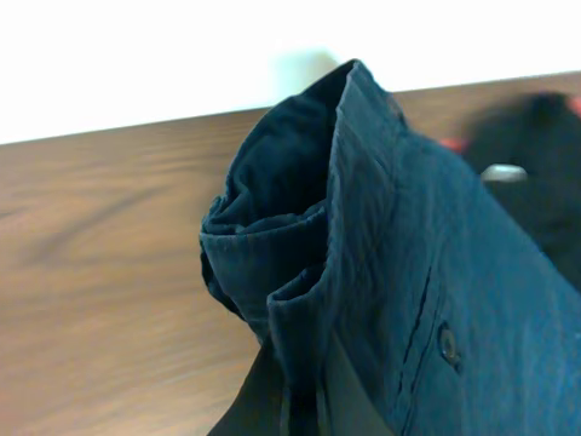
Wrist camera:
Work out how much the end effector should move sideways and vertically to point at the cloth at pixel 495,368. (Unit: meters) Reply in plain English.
Correction is 0.130 meters to the right and 0.132 meters down.
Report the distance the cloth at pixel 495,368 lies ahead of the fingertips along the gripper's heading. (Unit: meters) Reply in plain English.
0.127 meters or so.
